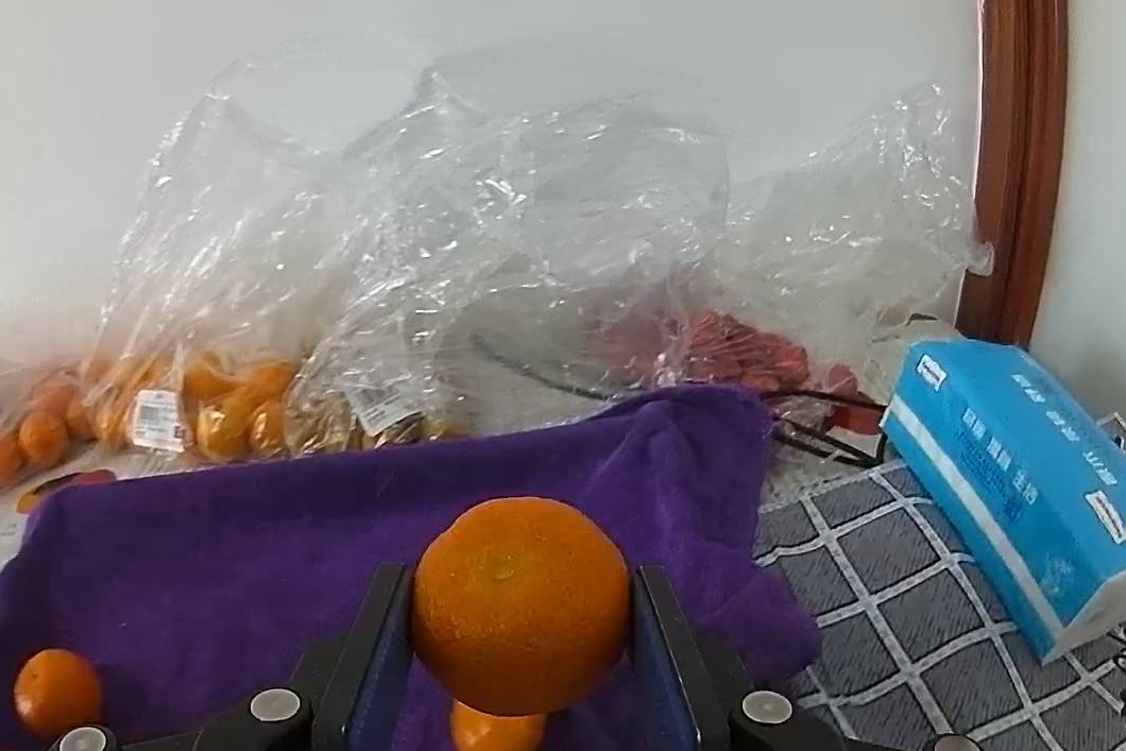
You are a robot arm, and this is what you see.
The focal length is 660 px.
Input: Project the centers of the oval orange fruit near (517, 620) and the blue tissue pack near (1060, 519) onto the image's horizontal axis. Which end of the resulting interval, right or left, comes from the blue tissue pack near (1060, 519)?
Output: right
Input: If the oval orange fruit near (517, 620) and the blue tissue pack near (1060, 519) were accidentally swapped, on which side of the blue tissue pack near (1060, 519) would the oval orange fruit near (517, 620) then be, right or left?
Output: right
